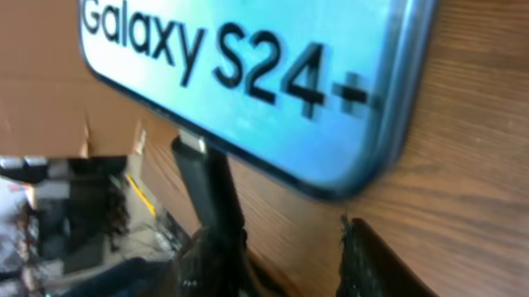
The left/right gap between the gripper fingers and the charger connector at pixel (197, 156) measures 0.7 in to the left.
